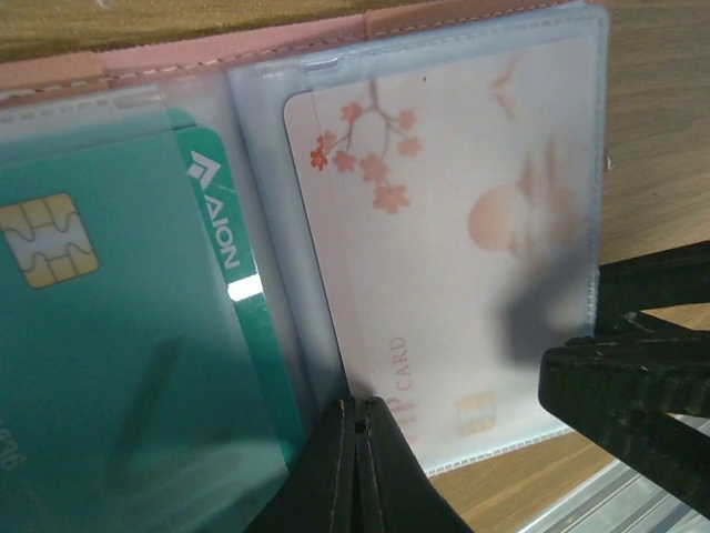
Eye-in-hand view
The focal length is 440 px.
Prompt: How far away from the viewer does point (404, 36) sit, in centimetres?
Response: Close to 7.2cm.

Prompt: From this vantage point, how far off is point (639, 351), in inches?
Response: 2.9in, roughly.

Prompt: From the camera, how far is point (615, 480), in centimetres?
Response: 17.7cm, roughly.

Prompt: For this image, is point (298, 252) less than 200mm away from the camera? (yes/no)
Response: yes

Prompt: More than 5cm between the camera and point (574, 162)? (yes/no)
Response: yes

